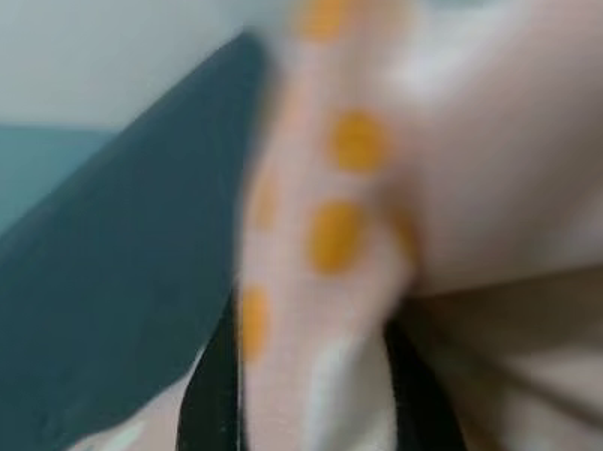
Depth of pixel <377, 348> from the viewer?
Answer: 7.0 centimeters.
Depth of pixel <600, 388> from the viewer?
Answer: 8.4 centimeters.
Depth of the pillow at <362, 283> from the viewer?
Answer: 6.5 centimeters.
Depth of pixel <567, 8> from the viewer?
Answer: 6.2 centimeters.
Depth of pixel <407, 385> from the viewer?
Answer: 8.0 centimeters.
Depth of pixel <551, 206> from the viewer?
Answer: 7.0 centimeters.
